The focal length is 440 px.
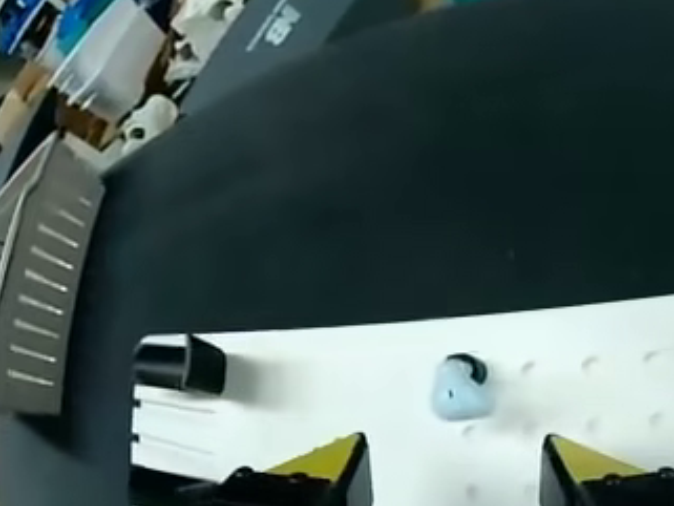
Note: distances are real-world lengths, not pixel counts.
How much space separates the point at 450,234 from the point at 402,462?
0.288ft

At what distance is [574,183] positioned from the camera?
0.146m

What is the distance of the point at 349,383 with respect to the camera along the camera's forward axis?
161 mm

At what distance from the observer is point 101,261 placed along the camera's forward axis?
0.342 m

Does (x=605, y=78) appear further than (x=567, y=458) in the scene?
Yes

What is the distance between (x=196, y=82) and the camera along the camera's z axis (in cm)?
59.0

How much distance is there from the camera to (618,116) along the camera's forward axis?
144 mm

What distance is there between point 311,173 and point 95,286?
9.14 inches

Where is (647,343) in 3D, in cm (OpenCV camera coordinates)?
(9.2, 2.8, 10.7)

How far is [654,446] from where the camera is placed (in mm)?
96

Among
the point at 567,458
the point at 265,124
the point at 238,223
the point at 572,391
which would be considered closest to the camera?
the point at 567,458

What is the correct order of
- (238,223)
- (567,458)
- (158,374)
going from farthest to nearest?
1. (238,223)
2. (158,374)
3. (567,458)

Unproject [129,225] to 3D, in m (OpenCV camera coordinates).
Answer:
(-0.169, -0.023, 0.329)

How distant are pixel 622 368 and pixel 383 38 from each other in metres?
0.216

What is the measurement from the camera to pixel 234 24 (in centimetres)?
60.9

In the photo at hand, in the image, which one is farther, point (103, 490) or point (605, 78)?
point (103, 490)

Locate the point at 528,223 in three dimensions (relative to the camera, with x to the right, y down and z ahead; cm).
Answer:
(6.9, -1.1, 15.1)

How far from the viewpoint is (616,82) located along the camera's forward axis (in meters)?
0.150

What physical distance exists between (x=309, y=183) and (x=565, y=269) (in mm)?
132

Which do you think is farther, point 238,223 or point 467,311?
point 238,223

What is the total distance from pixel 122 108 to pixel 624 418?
5.793 ft

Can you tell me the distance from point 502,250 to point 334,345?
73 millimetres

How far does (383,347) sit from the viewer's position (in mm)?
158
